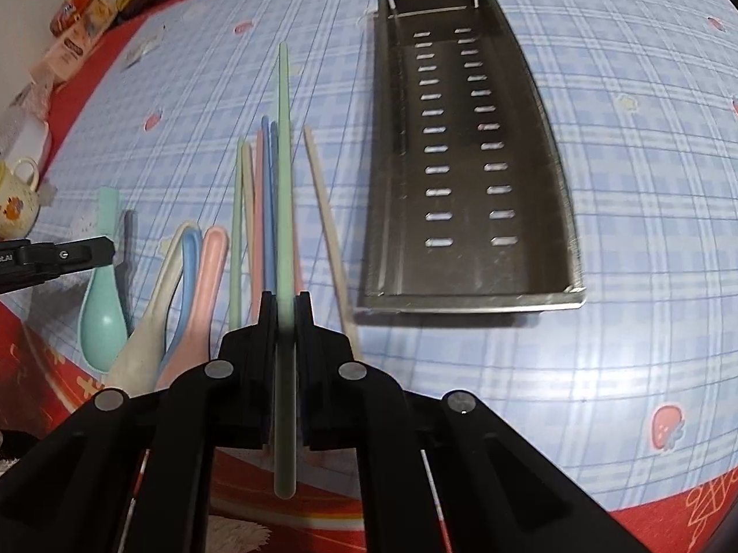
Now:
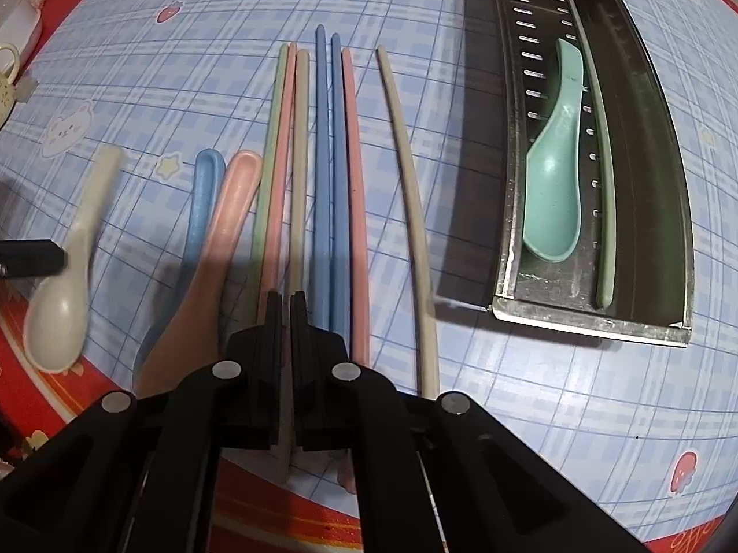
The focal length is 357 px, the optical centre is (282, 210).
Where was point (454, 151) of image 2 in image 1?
[363, 197]
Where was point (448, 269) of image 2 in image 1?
[364, 286]
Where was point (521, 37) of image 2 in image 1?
[421, 82]
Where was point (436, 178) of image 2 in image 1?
[350, 221]
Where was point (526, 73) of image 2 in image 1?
[424, 114]
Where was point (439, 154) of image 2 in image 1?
[352, 202]
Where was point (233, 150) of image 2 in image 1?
[207, 227]
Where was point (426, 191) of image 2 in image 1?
[343, 232]
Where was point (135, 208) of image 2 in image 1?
[145, 280]
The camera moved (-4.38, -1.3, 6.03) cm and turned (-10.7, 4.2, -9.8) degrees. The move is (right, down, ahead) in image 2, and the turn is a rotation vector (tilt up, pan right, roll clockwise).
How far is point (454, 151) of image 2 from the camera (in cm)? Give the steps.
Match in image 1: (363, 197)
Lens distortion: too large to triangulate
Depth ≈ 15.5 cm
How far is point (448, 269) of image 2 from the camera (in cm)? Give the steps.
Match in image 1: (364, 286)
Lens distortion: too large to triangulate
Depth ≈ 13.7 cm
